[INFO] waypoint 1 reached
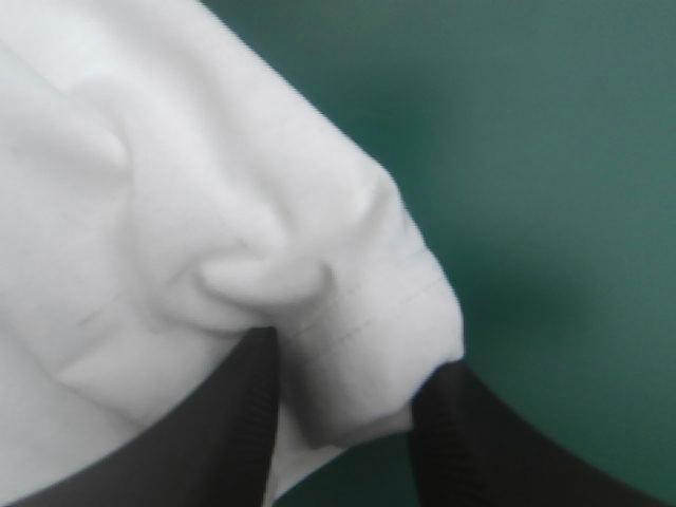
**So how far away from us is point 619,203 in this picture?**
111 millimetres.

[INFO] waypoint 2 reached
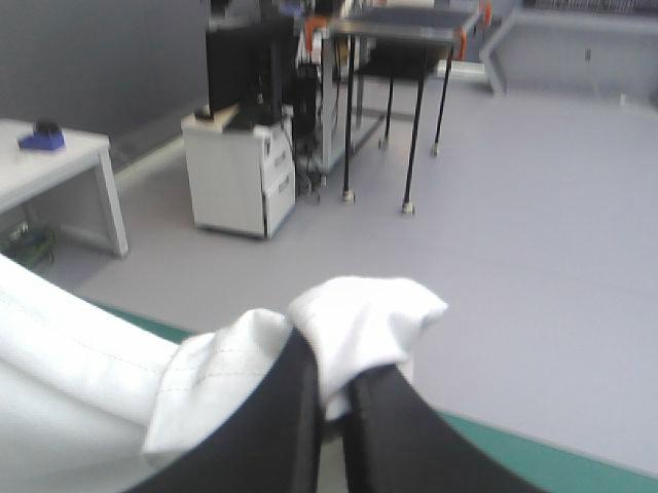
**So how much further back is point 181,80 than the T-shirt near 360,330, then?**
3652 millimetres.

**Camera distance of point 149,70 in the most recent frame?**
3404 millimetres.

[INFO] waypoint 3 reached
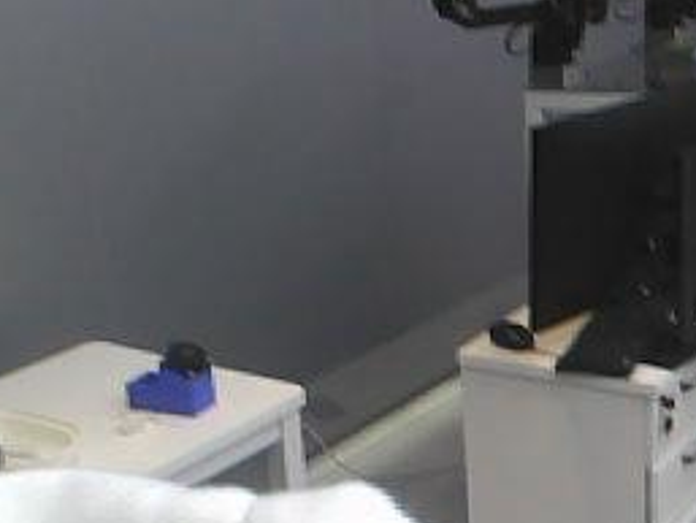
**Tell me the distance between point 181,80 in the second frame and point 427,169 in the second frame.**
1905 millimetres.

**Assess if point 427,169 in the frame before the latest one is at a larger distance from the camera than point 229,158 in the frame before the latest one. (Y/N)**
Y.

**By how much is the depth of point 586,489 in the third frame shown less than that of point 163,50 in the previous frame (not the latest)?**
874 millimetres.

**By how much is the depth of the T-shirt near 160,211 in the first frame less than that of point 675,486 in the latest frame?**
2505 millimetres.

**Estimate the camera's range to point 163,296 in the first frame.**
119 millimetres.

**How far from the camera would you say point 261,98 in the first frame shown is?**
111 millimetres.

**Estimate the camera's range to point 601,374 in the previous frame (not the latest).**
1917 millimetres.

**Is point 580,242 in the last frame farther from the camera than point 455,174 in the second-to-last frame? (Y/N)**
N.

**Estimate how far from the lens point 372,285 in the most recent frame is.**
3849 millimetres.

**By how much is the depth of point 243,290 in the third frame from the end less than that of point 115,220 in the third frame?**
2889 millimetres.

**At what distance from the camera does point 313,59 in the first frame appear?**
107 millimetres.

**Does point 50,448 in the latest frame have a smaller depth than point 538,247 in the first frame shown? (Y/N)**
N.

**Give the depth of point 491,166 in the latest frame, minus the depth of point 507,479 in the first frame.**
4187 millimetres.

